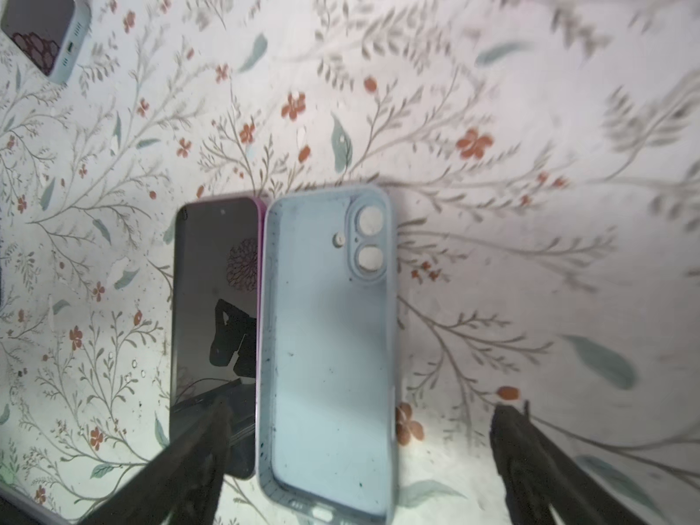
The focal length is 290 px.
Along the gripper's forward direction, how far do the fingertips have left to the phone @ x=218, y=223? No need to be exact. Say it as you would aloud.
one hundred five millimetres
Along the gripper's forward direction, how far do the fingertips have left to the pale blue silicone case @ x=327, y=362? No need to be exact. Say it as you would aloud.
fifty-one millimetres
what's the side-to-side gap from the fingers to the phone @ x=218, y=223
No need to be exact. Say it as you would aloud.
eighty-nine millimetres left
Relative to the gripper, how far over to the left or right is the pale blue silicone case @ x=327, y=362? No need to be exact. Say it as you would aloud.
twenty millimetres left
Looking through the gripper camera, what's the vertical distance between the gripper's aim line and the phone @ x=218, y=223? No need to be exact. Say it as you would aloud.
twenty-five millimetres up
